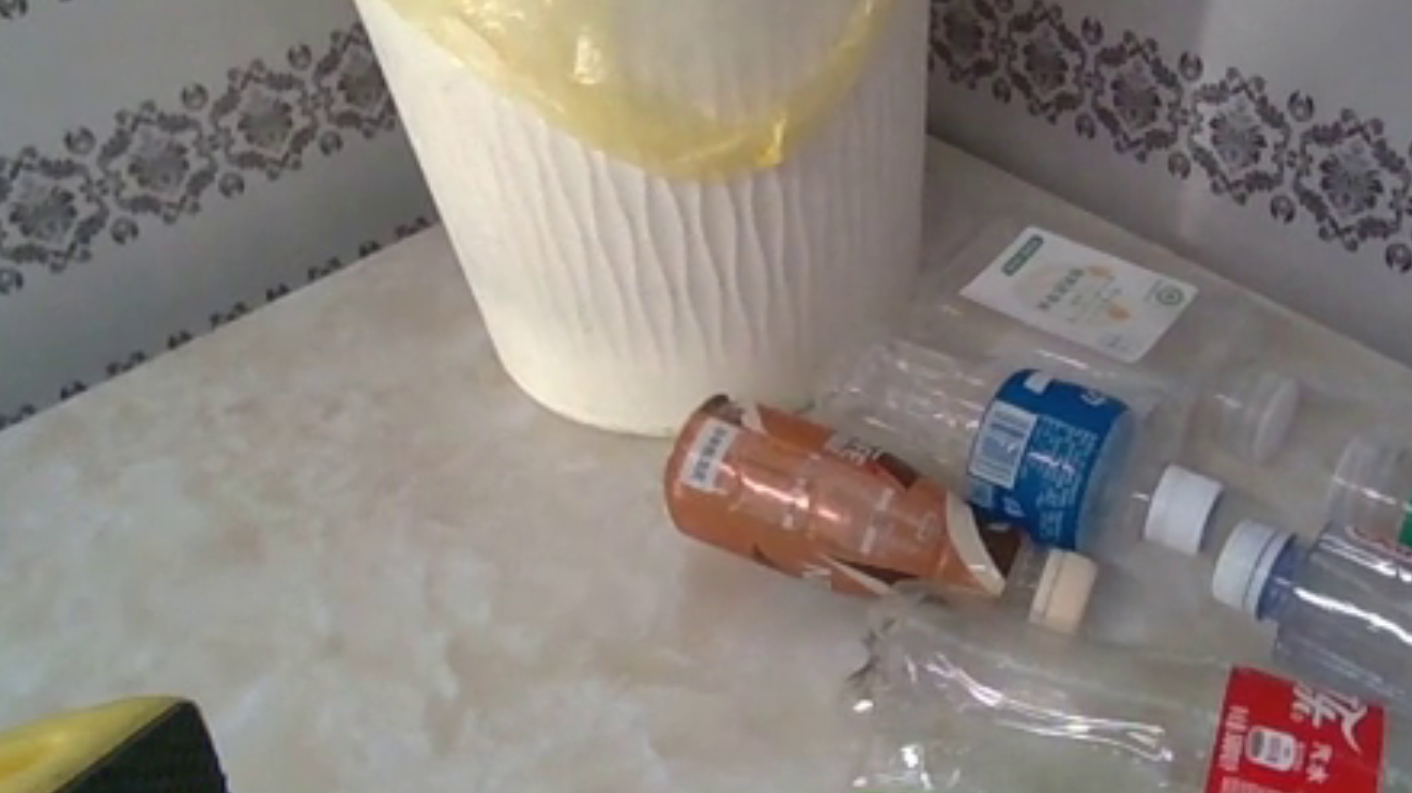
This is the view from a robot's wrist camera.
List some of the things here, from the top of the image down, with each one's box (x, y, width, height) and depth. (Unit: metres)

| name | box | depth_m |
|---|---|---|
| clear plastic bottle | [905, 215, 353, 177] | 0.543 |
| clear plastic bottle | [818, 340, 478, 219] | 0.465 |

